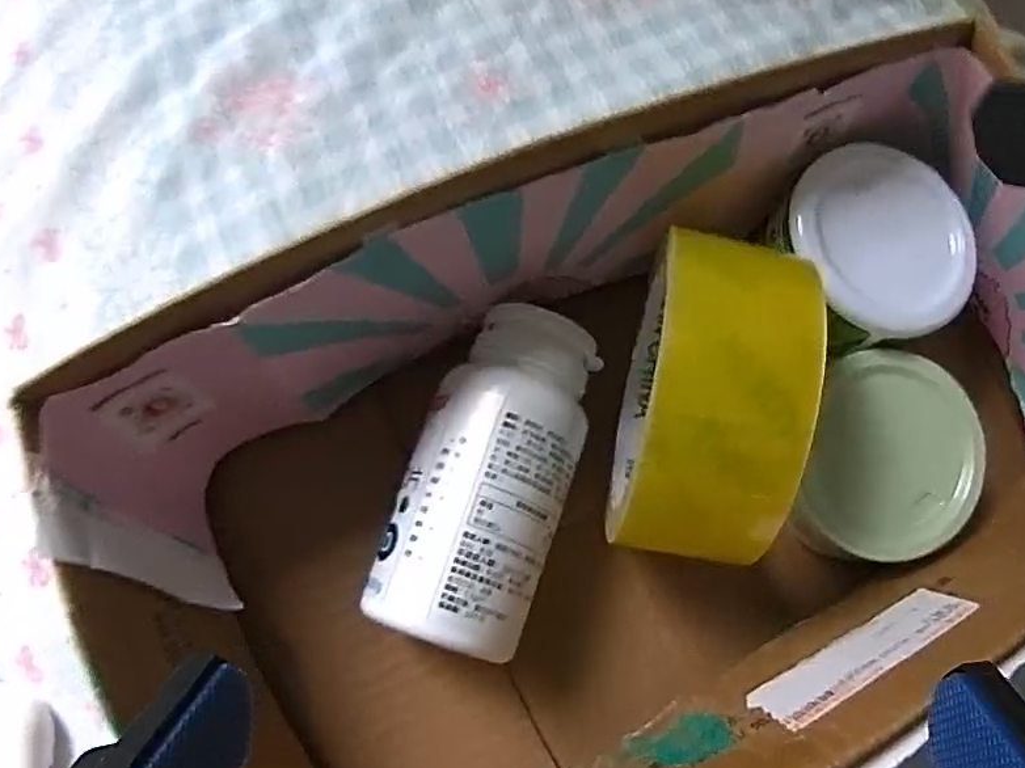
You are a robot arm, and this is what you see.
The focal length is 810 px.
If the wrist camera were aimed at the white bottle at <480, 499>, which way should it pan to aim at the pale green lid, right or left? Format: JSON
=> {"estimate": "right"}
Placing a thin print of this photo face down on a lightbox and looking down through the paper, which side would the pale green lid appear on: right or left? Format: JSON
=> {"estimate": "left"}
